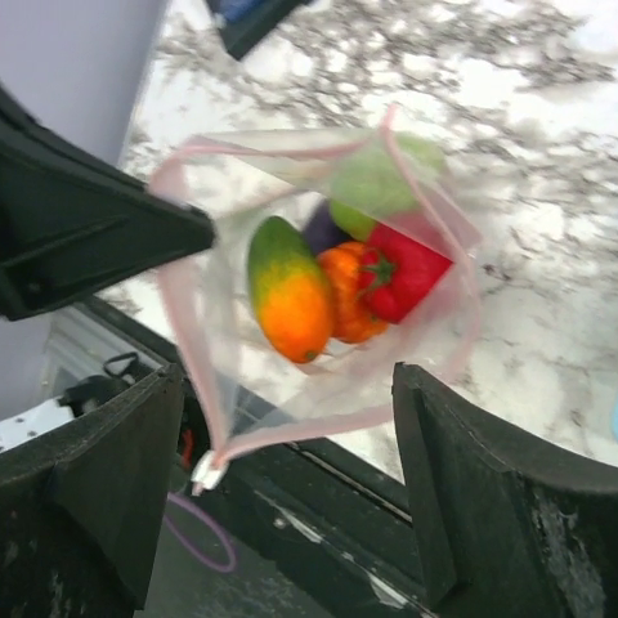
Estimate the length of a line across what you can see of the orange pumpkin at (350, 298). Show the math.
Physical size ≈ 7.7 cm
Opposite edges: (335, 248), (364, 342)
Apparent size = √((364 − 335)² + (342 − 248)²) = 98 px
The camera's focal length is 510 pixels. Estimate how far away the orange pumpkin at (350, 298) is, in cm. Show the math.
Distance from the camera = focal length × physical size ÷ apparent size = 510 × 7.7 ÷ 98 = 40.1 cm
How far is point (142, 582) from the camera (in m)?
0.11
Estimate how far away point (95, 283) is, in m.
0.20
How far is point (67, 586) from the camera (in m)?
0.08
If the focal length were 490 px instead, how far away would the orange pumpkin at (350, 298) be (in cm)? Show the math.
Distance from the camera = focal length × physical size ÷ apparent size = 490 × 7.7 ÷ 98 = 38.5 cm
